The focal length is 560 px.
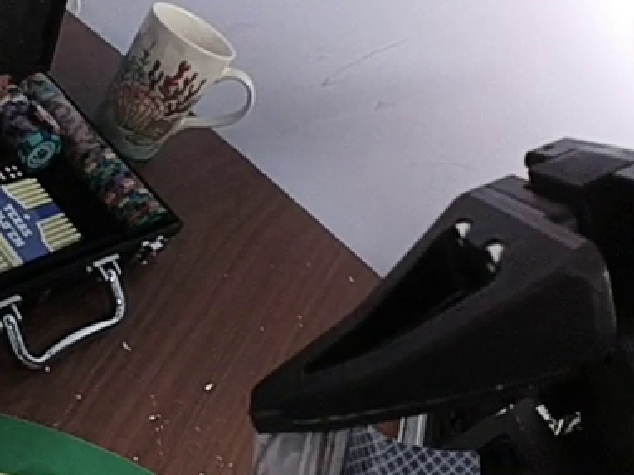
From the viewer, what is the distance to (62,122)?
42.5cm

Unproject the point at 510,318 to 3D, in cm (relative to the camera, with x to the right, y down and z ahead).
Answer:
(3.4, 1.4, 9.2)

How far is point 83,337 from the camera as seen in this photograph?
33.6cm

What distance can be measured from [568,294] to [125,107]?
19.00 inches

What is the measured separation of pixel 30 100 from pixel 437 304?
40.6 cm

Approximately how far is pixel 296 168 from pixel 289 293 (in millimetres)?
256

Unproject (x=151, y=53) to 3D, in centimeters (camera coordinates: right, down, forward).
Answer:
(-14.5, -16.5, 46.6)

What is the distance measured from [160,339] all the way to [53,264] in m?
0.104

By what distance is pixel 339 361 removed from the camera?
0.393ft

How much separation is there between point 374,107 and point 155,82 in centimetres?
32.1

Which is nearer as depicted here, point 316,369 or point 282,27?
point 316,369

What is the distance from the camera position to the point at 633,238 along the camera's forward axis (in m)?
0.098

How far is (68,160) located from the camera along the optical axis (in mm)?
422

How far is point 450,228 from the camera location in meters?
0.131

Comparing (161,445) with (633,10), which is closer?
(161,445)

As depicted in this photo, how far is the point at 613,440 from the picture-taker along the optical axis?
0.108 meters

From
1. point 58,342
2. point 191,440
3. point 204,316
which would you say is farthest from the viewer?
point 204,316

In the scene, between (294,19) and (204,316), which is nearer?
(204,316)

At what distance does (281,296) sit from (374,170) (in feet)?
0.885

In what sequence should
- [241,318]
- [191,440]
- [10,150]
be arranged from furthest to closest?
[241,318]
[10,150]
[191,440]

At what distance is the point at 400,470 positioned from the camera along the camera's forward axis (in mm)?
119

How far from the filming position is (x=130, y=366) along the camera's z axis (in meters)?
0.355

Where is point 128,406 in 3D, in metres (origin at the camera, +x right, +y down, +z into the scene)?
(-0.120, 0.107, 0.331)
